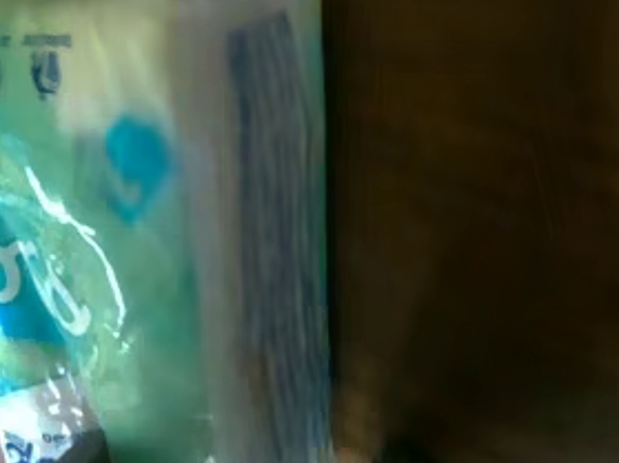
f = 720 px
sensor-to-point <211, 211> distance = 7.0 centimeters.
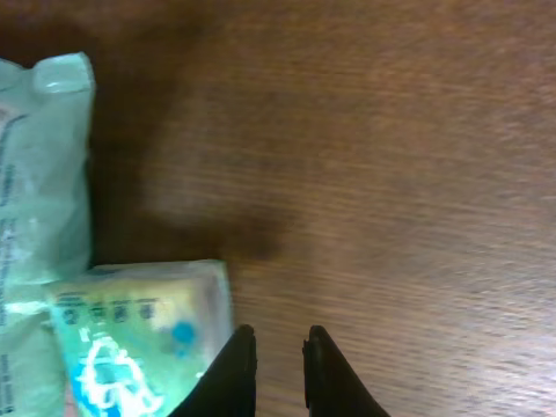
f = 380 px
sensor-to-point <35, 137> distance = 10.2 centimeters.
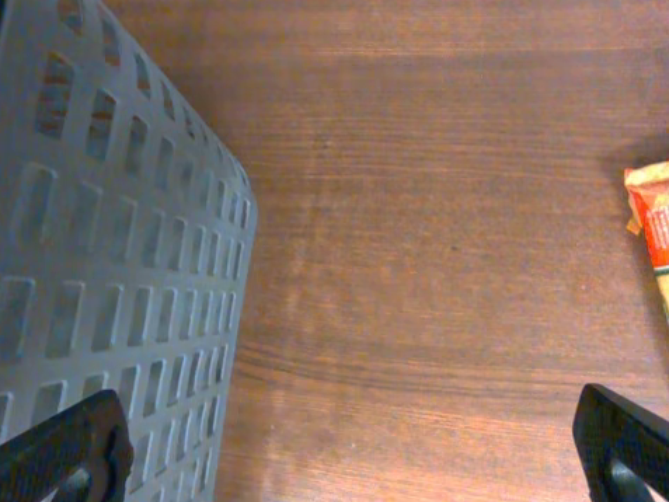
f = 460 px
sensor-to-point <557, 55> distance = 34.9 centimeters.
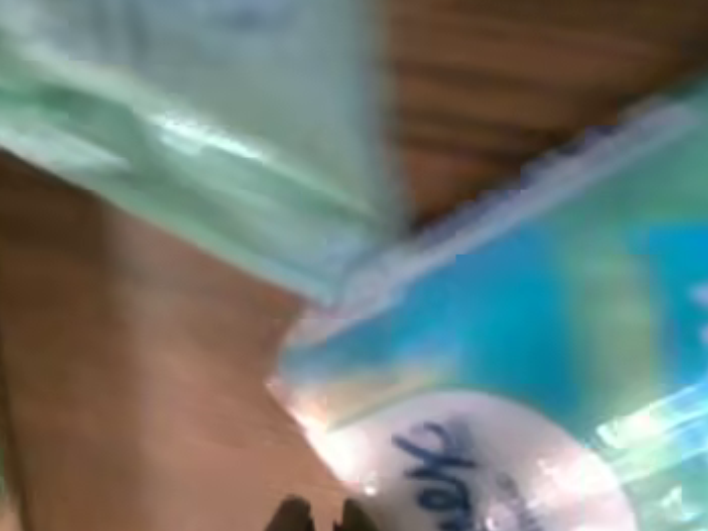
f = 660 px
sensor-to-point <115, 479> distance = 11.7 centimeters.
